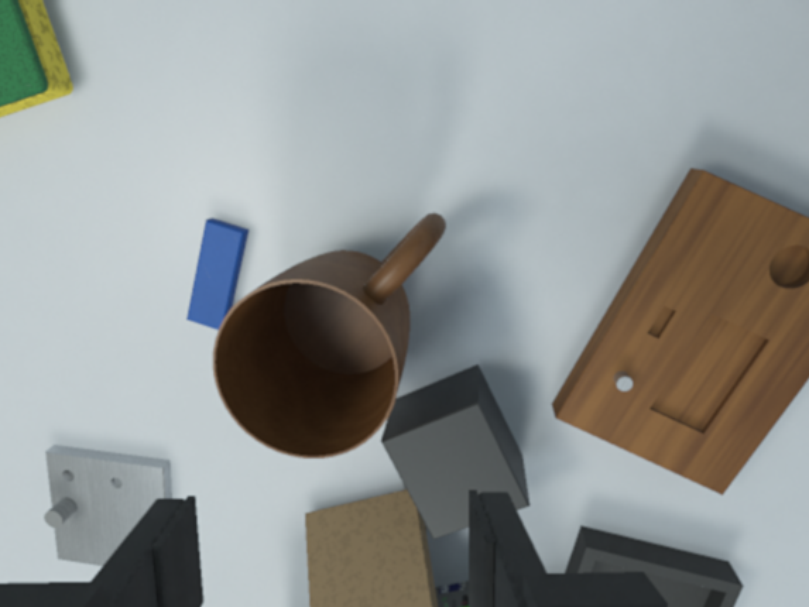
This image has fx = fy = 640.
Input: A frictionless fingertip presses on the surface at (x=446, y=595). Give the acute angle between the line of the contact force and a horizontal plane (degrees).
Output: 0°
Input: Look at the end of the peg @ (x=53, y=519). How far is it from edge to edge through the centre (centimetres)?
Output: 1.1 centimetres
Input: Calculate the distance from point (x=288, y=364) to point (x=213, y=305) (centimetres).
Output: 4.8 centimetres
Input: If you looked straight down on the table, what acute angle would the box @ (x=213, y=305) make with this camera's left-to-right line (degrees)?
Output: 73°
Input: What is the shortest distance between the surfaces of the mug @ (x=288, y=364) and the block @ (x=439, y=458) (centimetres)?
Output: 1.5 centimetres
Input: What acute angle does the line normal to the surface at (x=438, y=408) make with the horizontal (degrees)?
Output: 0°
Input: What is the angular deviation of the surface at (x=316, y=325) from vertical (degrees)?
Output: 90°
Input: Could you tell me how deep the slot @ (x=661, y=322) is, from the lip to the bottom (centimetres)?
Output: 0.4 centimetres
